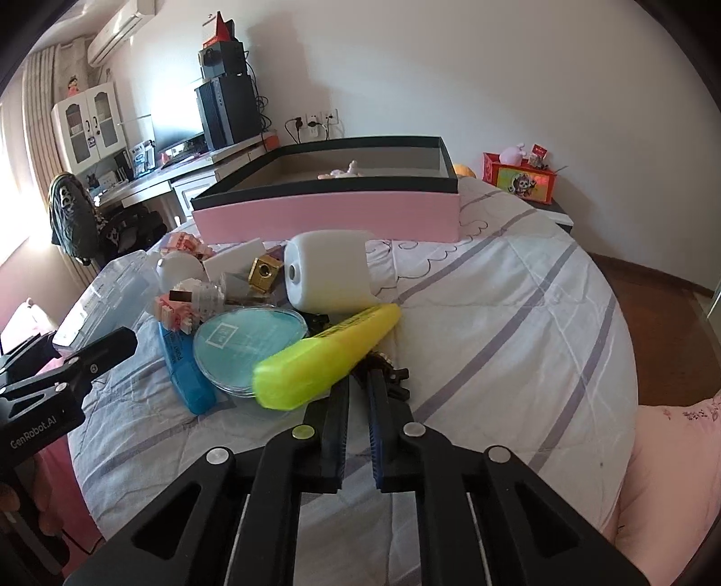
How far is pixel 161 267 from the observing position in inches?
7.26

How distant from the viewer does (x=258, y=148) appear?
1.169m

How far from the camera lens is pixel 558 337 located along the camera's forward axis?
0.137 meters

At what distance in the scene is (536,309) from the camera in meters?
0.157

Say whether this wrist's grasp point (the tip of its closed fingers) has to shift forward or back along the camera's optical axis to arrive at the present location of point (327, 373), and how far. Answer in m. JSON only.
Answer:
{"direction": "back", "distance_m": 0.031}

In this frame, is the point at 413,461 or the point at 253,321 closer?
the point at 413,461

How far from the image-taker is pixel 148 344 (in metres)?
0.175

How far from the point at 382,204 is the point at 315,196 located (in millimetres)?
60

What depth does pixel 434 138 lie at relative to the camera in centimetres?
36.0

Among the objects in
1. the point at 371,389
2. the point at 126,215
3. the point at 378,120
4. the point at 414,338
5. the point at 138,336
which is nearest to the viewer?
the point at 371,389

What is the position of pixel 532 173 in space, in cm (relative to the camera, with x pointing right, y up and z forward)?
(77.6, 59.0, 92.7)

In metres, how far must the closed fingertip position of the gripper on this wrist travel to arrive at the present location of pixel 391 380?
0.017

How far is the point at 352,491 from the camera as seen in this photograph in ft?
0.320

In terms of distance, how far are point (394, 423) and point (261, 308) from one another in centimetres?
10.2

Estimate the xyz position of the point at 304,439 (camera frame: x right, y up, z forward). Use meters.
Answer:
(-0.015, -0.037, 0.073)

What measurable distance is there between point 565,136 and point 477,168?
0.547 metres

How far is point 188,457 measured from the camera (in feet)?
0.361

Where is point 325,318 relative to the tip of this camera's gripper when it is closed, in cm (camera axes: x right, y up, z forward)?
(-1.8, 3.1, 2.9)

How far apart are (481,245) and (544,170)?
3.833ft

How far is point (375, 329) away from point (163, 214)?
8.129 feet

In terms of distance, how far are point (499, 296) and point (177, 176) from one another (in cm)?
137.5

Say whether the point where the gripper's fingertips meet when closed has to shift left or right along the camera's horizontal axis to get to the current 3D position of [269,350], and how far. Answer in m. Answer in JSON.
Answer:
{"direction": "left", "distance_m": 0.041}

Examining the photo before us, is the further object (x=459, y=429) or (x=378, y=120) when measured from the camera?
(x=378, y=120)

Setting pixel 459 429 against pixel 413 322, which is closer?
pixel 459 429

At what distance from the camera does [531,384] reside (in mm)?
120

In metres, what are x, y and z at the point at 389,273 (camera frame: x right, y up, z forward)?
(0.025, 0.026, 0.204)

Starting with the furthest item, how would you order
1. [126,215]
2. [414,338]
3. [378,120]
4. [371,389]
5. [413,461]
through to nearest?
1. [126,215]
2. [378,120]
3. [414,338]
4. [371,389]
5. [413,461]
